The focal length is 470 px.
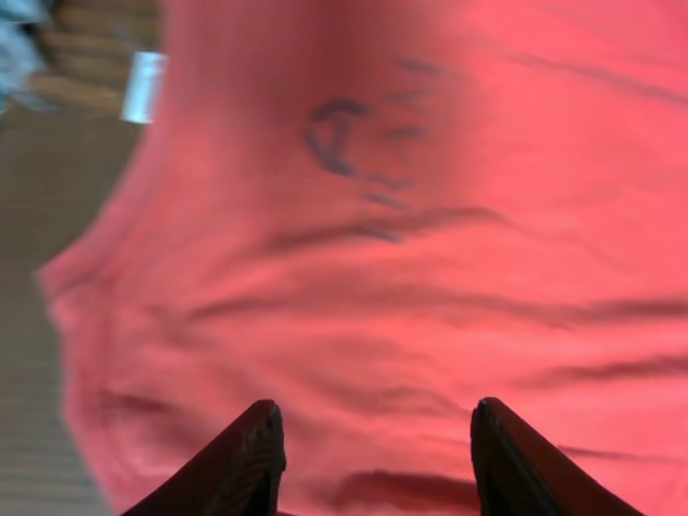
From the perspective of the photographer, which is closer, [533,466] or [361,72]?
[533,466]

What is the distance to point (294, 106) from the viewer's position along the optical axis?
225 millimetres

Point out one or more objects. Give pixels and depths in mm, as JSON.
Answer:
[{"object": "small white label", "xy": [142, 86], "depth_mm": 220}]

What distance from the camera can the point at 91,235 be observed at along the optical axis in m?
0.220

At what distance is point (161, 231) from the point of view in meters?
0.222

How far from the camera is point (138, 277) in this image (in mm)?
222

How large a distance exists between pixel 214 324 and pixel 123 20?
14.5 centimetres

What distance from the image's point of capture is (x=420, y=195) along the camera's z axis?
0.231 m

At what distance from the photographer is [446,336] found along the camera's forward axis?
0.235 m

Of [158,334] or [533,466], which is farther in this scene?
[158,334]

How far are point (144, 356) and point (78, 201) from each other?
7.7 cm

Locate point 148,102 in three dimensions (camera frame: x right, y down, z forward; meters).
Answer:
(-0.089, -0.072, 0.220)

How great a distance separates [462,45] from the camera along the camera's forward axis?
230mm

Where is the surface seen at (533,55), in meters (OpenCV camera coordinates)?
(0.098, -0.105, 0.233)

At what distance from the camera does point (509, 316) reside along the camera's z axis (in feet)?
0.778

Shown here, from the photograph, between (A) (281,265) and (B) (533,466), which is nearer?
(B) (533,466)

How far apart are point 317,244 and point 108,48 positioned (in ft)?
0.427

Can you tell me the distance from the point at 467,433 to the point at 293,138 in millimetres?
173
